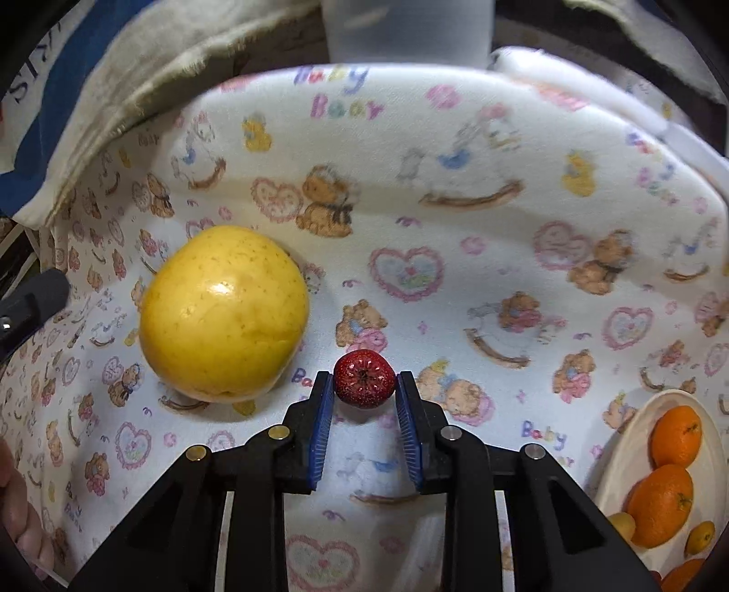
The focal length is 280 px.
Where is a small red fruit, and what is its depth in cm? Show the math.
Pixel: (364, 378)
Opposite edges: (334, 381), (395, 377)
Size in pixels = √((395 − 334)² + (381 − 377)²) = 61 px
True size ≈ 2.6 cm
Distance = focal length × true size ÷ size in pixels = 280 × 2.6 ÷ 61 = 11.9 cm
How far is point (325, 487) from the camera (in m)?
0.11
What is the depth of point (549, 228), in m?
0.09
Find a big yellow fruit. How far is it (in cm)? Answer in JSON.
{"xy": [223, 312], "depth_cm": 9.2}
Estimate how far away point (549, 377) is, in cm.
13.0
